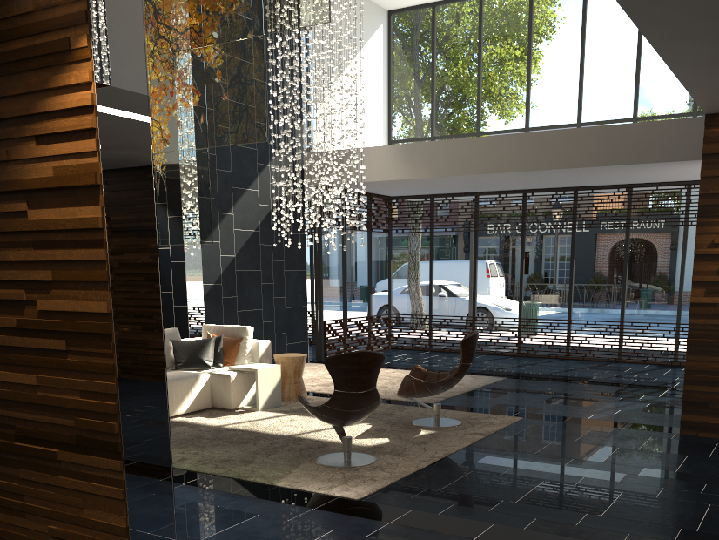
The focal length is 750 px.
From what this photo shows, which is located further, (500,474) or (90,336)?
(500,474)

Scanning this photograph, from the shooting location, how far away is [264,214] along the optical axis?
11.4m

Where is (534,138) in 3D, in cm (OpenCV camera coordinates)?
(236, -171, 1056)

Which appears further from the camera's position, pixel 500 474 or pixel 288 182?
pixel 288 182

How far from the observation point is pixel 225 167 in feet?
35.0

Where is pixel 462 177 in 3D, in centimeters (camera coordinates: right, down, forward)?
(150, -130, 1131)

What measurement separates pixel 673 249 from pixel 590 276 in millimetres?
1328

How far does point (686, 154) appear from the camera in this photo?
31.3ft

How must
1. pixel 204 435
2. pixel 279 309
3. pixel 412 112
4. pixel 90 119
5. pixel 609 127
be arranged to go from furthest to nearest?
pixel 412 112 > pixel 279 309 > pixel 609 127 > pixel 204 435 > pixel 90 119

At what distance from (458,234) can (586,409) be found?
20.1 feet

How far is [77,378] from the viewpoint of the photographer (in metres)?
3.67

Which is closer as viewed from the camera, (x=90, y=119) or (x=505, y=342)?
(x=90, y=119)

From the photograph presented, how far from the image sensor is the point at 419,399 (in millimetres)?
8664

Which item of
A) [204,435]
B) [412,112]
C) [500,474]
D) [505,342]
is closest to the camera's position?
[500,474]

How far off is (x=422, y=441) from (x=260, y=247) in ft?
17.9

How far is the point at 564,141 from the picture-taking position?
10.3 m

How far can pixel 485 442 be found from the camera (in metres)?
6.47

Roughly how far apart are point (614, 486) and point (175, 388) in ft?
14.8

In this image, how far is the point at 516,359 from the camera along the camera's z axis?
12635mm

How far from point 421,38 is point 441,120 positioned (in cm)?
143

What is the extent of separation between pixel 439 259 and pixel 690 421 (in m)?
7.55

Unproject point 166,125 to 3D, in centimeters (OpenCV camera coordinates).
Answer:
(-119, -86, 501)

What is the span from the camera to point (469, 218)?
44.2 feet
